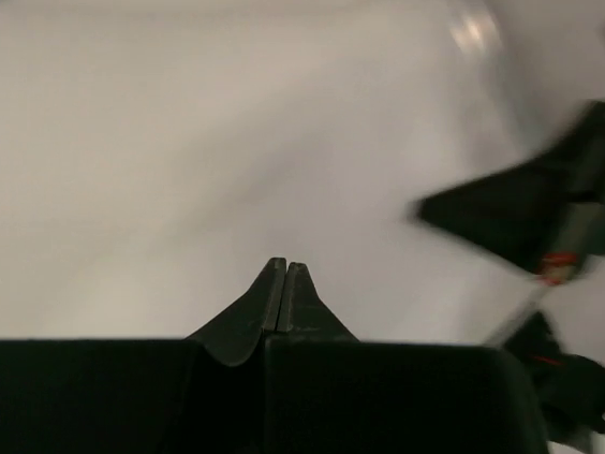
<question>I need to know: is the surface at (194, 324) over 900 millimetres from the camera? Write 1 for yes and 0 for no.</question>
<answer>0</answer>
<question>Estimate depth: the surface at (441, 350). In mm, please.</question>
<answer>approximately 33 millimetres</answer>
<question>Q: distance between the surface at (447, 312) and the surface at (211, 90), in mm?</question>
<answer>approximately 380 millimetres</answer>
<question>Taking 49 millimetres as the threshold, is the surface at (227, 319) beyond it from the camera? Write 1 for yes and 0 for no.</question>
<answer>1</answer>
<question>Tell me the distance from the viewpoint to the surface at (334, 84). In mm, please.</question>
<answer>approximately 471 millimetres</answer>
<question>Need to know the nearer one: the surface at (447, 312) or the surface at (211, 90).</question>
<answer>the surface at (211, 90)</answer>
